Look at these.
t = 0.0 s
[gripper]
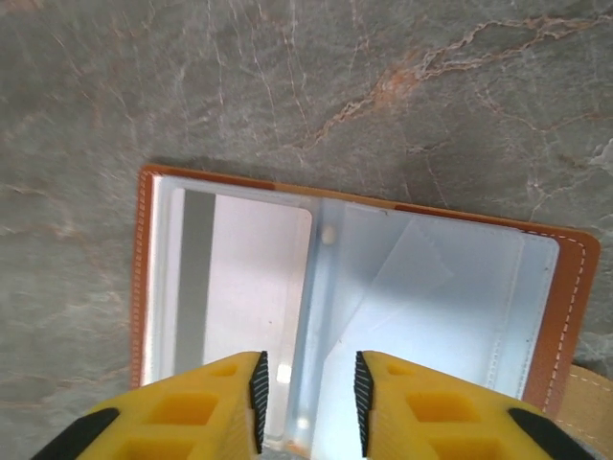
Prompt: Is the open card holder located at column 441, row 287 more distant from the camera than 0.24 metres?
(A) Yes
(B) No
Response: (B)

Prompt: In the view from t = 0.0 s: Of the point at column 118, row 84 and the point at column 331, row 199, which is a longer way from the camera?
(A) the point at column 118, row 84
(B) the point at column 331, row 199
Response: (A)

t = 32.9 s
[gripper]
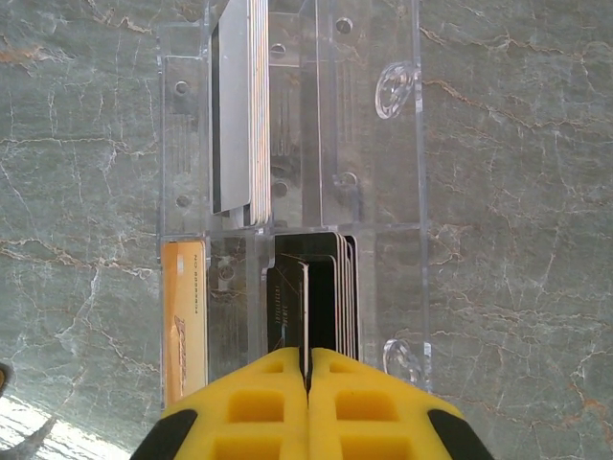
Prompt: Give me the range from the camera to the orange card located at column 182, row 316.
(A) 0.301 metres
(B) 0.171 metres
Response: (B)

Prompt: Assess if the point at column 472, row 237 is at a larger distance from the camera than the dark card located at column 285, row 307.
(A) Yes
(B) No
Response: (A)

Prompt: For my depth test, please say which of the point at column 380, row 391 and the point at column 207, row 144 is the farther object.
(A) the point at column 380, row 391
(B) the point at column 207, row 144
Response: (B)

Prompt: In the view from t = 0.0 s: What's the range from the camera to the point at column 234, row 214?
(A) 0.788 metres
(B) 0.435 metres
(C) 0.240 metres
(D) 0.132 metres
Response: (D)

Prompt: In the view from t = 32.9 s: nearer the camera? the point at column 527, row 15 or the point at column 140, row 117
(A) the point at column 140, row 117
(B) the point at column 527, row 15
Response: (A)

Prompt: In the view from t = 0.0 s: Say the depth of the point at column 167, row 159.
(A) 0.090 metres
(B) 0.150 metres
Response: (B)

